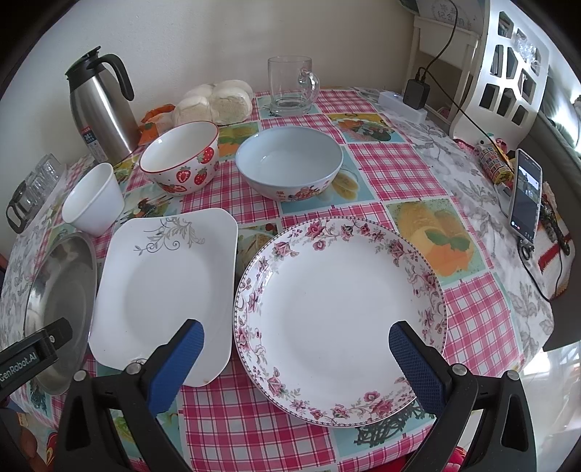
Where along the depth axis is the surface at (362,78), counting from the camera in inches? Around 18.4 in.
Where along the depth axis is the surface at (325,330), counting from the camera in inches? Around 7.1 in.
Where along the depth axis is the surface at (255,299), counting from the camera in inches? Around 7.1 in.
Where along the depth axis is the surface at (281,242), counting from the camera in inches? Around 7.7 in.
